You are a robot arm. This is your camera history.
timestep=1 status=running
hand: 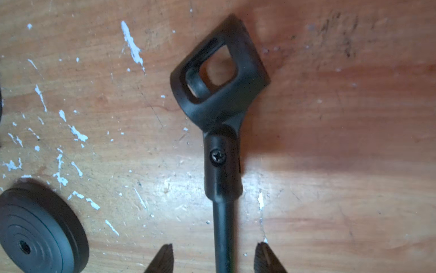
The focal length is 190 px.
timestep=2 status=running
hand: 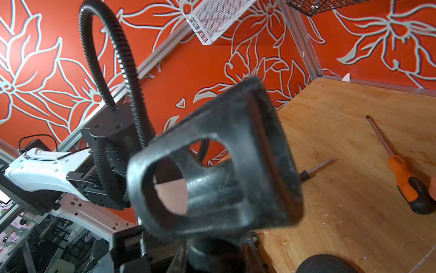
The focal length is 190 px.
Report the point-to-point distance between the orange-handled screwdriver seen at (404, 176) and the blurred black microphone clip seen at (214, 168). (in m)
Close to 0.415m.

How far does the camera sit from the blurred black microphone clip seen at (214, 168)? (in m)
Roughly 0.061m.

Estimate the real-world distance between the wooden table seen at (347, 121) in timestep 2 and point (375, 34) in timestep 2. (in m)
About 0.207m.

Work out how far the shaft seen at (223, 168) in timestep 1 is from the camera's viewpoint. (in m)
0.112m, roughly.

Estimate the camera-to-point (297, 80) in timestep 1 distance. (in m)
Somewhere near 0.117m.

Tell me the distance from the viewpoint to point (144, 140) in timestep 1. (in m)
About 0.152m.

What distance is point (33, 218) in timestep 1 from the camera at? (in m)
The camera is 0.182m from point (33, 218) in timestep 1.

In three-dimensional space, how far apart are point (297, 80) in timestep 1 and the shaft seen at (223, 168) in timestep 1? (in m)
Around 0.067m.

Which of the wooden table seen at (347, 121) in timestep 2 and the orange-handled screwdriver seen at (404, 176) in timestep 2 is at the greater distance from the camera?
Farther: the wooden table

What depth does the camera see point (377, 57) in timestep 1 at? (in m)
The camera is 0.106m from point (377, 57) in timestep 1.

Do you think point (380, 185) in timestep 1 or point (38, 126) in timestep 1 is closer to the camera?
I'd say point (380, 185) in timestep 1.

